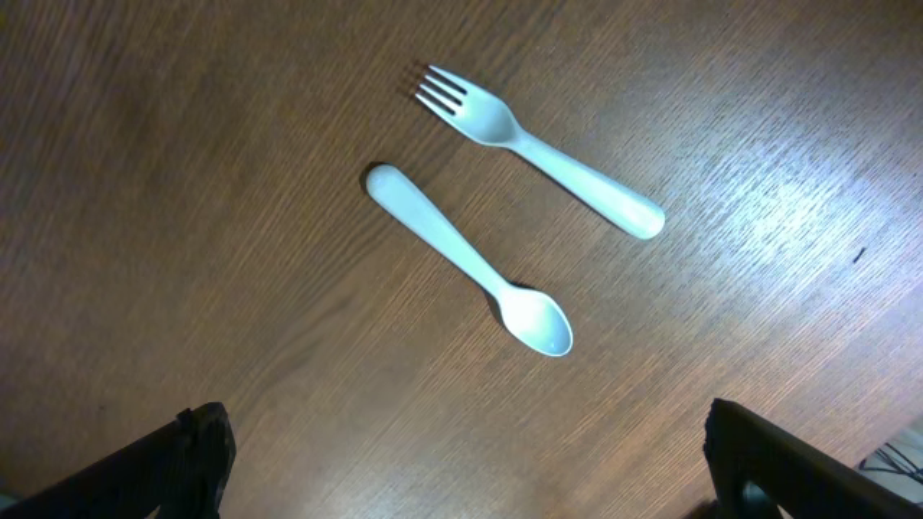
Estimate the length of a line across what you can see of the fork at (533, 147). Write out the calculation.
Real size ≈ 15.8 cm
Endpoints: (423, 81), (662, 224)
Size in pixels = √((662 - 423)² + (224 - 81)²) = 279 px
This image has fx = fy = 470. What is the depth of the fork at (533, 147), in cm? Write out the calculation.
Distance from the camera = focal length × real size / size in pixels = 470 × 15.8 / 279 = 26.6 cm
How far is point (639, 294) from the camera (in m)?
0.296
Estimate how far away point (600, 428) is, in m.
0.330
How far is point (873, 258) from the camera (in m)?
0.291
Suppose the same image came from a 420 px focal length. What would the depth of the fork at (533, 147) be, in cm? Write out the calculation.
Distance from the camera = focal length × real size / size in pixels = 420 × 15.8 / 279 = 23.8 cm
